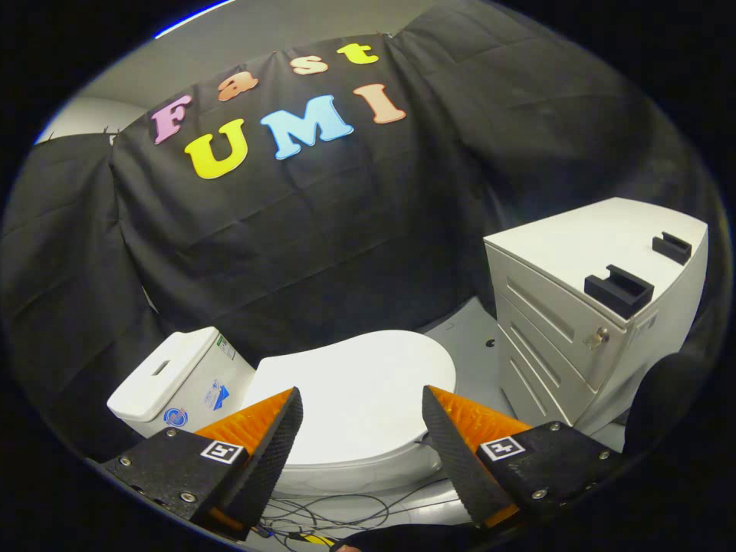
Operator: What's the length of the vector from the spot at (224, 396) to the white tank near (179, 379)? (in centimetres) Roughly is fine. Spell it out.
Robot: Thirteen centimetres
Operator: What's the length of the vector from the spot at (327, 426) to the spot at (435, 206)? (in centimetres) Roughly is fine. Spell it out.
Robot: One hundred eight centimetres
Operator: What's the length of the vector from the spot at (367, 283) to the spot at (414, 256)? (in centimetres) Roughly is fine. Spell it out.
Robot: Twenty-six centimetres
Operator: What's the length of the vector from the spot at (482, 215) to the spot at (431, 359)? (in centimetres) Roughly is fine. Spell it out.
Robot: Ninety-seven centimetres
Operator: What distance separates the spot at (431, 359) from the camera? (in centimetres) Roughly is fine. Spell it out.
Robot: Forty-one centimetres
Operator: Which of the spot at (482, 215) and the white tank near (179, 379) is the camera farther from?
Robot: The spot at (482, 215)
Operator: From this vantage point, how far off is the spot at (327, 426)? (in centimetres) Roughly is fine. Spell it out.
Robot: Thirty-two centimetres
